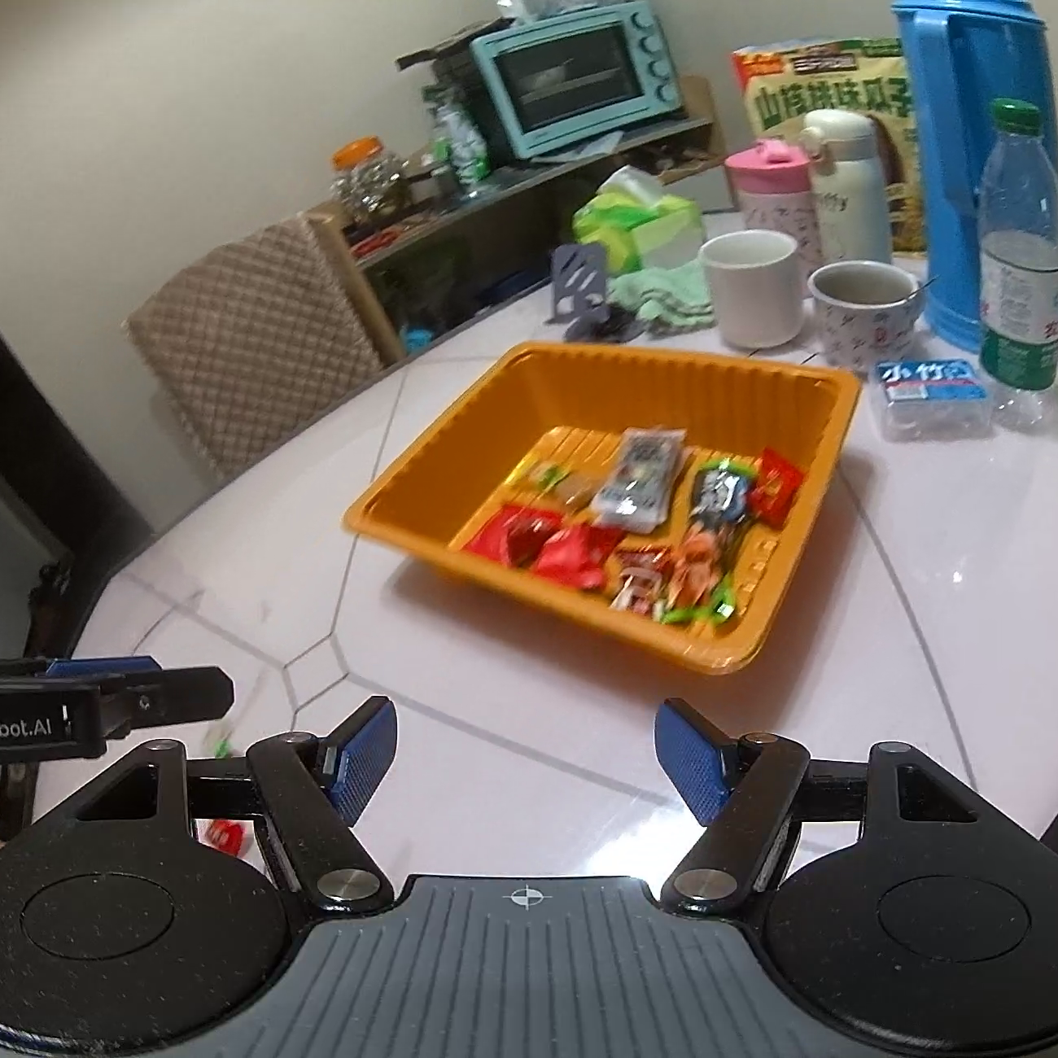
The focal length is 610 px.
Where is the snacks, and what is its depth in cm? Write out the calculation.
Position in the image: (609, 522)
Opposite edges: (612, 470), (673, 486)
Size in pixels = sqrt((673 - 612)^2 + (486 - 470)^2) = 63 px
Real size: about 4.1 cm
Distance from the camera = focal length * real size / size in pixels = 610 * 4.1 / 63 = 39.7 cm
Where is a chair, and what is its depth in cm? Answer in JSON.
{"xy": [251, 326], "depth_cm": 107.6}
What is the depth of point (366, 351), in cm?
119.6
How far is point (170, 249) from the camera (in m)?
1.076
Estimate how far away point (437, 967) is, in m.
0.046
